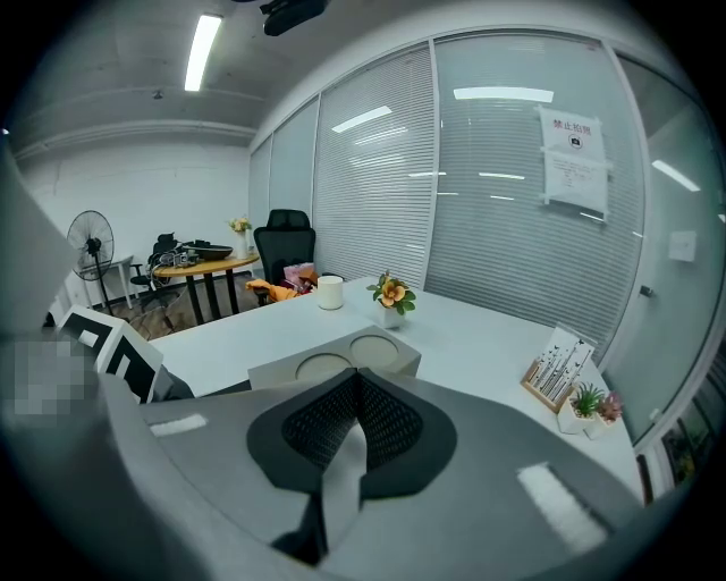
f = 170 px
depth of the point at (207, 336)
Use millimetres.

338 millimetres

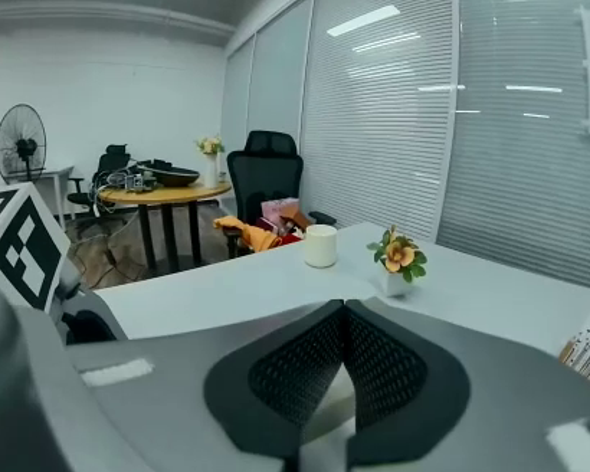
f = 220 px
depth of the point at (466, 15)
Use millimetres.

416 millimetres

